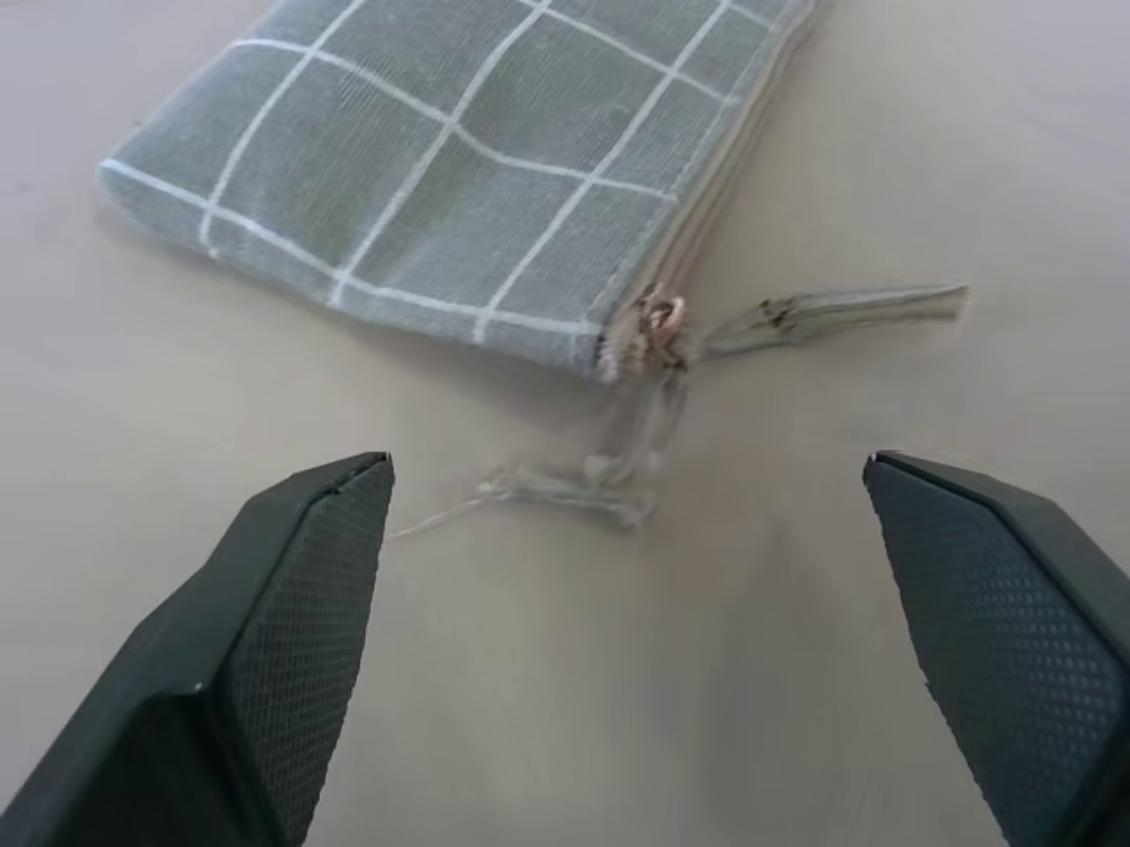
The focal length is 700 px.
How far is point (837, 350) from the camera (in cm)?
13.1
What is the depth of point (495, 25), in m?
0.152
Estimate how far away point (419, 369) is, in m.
0.128
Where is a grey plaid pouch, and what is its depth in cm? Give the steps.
Position in the image: (472, 172)
Edge pixels: (106, 189), (715, 189)
Span in pixels = 715 - 106 = 609 px
True span ≈ 12.4 cm
Distance from the camera = focal length * true span / span in pixels = 700 * 12.4 / 609 = 14.3 cm
